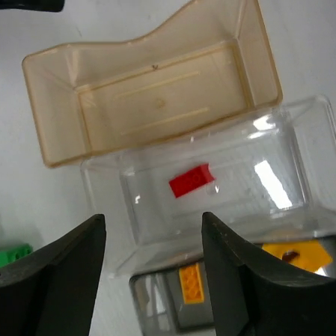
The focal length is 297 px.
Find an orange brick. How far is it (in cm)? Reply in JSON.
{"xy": [191, 282], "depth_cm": 24.1}
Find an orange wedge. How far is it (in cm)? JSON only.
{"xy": [297, 254], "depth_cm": 22.4}
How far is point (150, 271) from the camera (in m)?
0.20
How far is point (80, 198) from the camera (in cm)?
26.7
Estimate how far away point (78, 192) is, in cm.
26.7
